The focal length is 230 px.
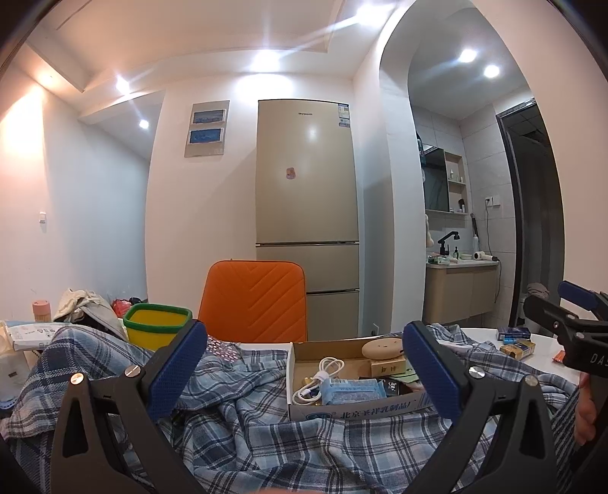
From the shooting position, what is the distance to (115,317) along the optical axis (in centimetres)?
34.2

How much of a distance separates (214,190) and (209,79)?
1.077 metres

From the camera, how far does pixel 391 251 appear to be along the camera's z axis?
1312 millimetres

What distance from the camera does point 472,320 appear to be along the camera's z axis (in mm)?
1775

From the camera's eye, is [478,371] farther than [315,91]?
No

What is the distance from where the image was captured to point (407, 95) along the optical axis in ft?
4.127

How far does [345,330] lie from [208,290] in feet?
2.481

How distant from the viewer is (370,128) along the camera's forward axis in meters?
1.469

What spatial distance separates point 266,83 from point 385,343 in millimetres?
2028

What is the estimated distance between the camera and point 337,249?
1.157 metres

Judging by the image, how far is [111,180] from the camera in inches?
87.13

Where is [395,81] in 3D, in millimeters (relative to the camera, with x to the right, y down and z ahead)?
(654, -1219, 1229)

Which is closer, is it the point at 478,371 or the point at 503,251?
the point at 478,371

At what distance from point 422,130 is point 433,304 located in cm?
156.6

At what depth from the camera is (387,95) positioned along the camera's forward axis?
1.248 m

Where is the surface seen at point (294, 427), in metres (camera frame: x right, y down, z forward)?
(-0.010, 0.193, 0.207)

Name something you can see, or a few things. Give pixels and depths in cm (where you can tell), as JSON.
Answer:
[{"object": "white cable", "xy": [323, 374]}, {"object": "blue tissue pack", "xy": [352, 390], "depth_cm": 25.0}]

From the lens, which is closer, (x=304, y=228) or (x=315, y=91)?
(x=304, y=228)
